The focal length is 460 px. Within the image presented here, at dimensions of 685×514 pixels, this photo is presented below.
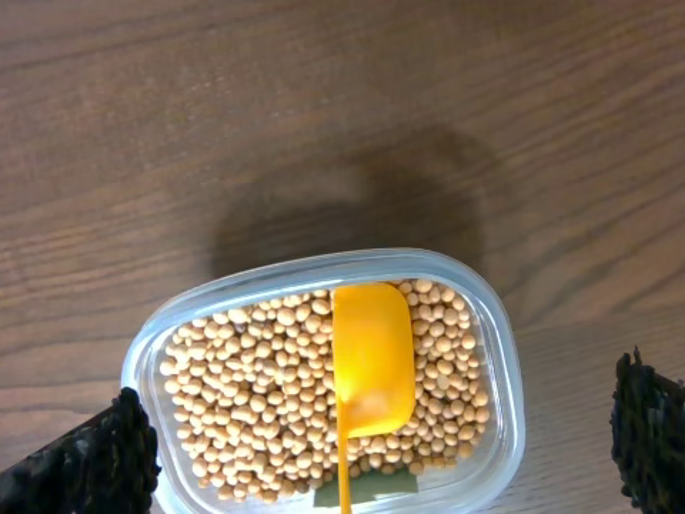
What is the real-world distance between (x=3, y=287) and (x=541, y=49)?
1.049 ft

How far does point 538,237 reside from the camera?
0.800 feet

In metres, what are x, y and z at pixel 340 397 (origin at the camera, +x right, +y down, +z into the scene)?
(-0.001, 0.055, 0.181)

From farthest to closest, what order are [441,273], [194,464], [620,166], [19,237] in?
[19,237], [620,166], [194,464], [441,273]

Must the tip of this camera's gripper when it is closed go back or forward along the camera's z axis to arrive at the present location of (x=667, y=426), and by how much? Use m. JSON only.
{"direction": "back", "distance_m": 0.020}

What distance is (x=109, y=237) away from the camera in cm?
26.0

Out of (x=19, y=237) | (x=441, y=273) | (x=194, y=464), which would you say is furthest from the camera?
(x=19, y=237)

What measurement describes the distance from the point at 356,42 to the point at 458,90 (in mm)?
57

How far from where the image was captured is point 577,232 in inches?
9.53

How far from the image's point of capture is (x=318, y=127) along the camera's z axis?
241 mm

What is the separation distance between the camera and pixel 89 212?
258mm

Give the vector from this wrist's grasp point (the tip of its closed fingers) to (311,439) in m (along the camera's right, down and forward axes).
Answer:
(-0.018, 0.048, 0.115)

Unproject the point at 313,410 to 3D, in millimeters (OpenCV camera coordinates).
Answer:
(-13, 68, 208)

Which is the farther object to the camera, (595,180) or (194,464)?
(595,180)

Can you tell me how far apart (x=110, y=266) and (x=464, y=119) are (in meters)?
0.208

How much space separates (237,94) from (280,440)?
17.1 cm

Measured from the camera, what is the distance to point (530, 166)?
0.779 feet

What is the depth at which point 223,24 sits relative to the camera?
235mm

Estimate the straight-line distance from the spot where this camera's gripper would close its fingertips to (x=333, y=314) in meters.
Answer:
0.100

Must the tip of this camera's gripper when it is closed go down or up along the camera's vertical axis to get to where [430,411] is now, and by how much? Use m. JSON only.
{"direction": "down", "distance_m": 0.035}

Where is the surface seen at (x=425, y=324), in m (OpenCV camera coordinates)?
(0.037, 0.029, 0.200)

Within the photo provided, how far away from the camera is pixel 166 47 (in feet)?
0.784

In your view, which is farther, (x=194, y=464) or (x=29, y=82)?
(x=29, y=82)

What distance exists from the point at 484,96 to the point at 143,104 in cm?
17.7

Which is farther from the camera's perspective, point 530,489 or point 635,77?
point 530,489

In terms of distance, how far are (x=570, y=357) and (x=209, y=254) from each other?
21.0 cm

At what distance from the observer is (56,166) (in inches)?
10.03
